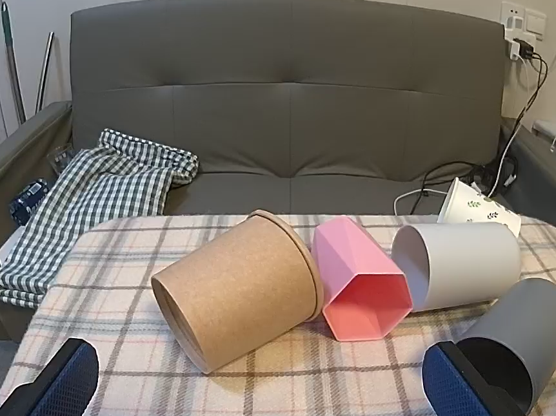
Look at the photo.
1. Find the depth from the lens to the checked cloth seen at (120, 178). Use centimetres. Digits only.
81.3
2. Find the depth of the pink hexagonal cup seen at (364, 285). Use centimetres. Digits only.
30.7
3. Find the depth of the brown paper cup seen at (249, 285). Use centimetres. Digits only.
23.3
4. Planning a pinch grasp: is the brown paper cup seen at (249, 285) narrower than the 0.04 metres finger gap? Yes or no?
No
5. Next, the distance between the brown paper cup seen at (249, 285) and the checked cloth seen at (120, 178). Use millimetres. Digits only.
665
